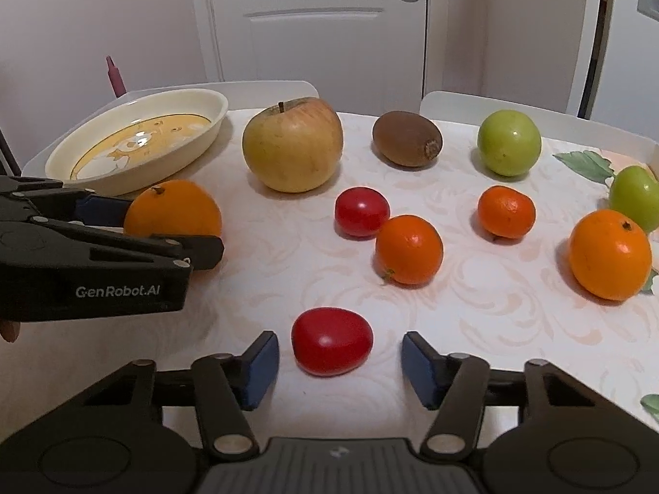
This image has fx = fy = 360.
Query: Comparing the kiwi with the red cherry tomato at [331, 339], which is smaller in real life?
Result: red cherry tomato
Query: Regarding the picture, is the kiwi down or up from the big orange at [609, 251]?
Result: up
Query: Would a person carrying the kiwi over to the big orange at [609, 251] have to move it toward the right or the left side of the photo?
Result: right
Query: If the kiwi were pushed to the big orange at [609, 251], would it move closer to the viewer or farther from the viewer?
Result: closer
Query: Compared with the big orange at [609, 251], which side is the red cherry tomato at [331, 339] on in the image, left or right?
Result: left
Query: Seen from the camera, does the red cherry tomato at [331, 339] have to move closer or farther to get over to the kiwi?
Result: farther
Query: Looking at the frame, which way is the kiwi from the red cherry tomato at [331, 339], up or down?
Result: up
